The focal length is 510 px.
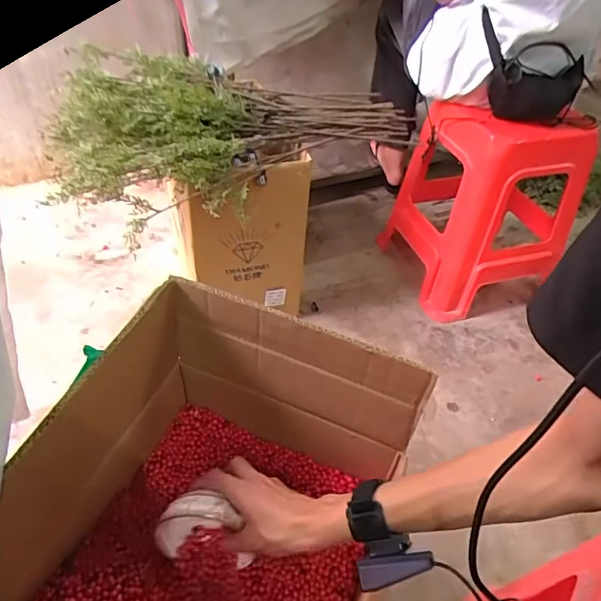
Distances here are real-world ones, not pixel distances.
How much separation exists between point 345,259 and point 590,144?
68.0cm

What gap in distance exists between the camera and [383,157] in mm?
1677

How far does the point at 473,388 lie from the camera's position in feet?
3.984

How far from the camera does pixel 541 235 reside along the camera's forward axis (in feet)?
5.741

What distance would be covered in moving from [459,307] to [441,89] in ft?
1.792

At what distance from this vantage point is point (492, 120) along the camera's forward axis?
1171 millimetres

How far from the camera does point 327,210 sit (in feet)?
5.695

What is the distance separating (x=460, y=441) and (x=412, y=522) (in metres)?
0.704

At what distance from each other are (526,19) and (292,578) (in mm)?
1080

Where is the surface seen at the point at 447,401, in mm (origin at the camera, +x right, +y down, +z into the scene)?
(336, 230, 1178)

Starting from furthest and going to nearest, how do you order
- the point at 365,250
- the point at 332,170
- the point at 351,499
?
the point at 332,170 > the point at 365,250 > the point at 351,499

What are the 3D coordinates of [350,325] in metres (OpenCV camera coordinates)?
(0.131, 0.067, 1.359)

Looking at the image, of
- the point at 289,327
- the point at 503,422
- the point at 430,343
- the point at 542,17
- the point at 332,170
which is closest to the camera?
the point at 289,327

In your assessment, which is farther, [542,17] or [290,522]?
[542,17]

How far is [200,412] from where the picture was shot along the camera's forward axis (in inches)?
28.71

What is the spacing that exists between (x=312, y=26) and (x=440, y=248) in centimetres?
72.4

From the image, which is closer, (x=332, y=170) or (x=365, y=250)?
(x=365, y=250)

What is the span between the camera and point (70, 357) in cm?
126.0

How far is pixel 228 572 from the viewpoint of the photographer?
587mm

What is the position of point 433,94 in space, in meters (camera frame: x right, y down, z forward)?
(0.318, -0.491, 1.227)

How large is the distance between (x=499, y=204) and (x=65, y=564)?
3.541 ft

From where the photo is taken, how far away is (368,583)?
46.4cm
